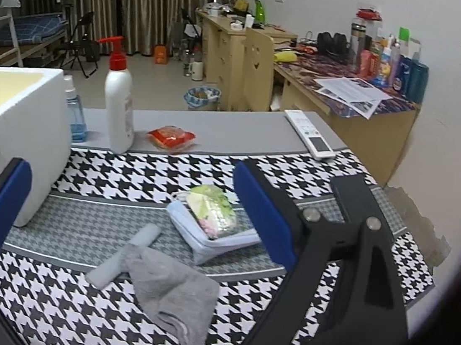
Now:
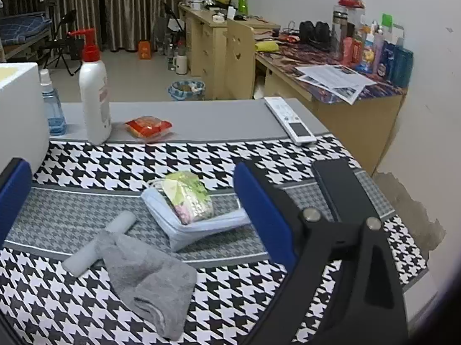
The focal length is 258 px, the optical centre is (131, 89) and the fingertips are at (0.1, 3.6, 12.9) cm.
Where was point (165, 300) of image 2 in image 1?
[189, 313]
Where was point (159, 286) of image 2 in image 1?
[183, 300]
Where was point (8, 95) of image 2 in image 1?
[34, 102]
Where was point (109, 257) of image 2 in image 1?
[135, 272]
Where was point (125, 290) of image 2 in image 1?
[150, 304]
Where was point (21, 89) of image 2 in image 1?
[47, 96]
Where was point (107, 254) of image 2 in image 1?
[134, 269]
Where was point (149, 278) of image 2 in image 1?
[173, 292]
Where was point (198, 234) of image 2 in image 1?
[223, 249]
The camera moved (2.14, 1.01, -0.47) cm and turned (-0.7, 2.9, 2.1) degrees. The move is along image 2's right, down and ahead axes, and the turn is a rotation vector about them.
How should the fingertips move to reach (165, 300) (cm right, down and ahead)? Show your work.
In image 1: (189, 313)
Lens distortion: too large to triangulate
Estimated depth: about 16.9 cm
Right of the camera: about 3.0 cm
Down from the camera: about 18.8 cm
Offset = (right, down, depth) - fingertips = (3.0, 18.8, 16.9) - (0.1, 3.6, 12.9) = (2.9, 15.2, 4.0) cm
Would the fingertips close on that exact spot? no
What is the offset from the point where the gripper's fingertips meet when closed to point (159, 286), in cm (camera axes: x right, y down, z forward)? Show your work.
In image 1: (183, 300)
Lens distortion: too large to triangulate
Estimated depth: about 18.8 cm
Right of the camera: about 2.6 cm
Down from the camera: about 18.6 cm
Offset = (right, down, depth) - fingertips = (2.6, 18.6, 18.8) - (0.1, 3.6, 12.9) = (2.5, 15.0, 5.9) cm
Would the fingertips close on that exact spot? no
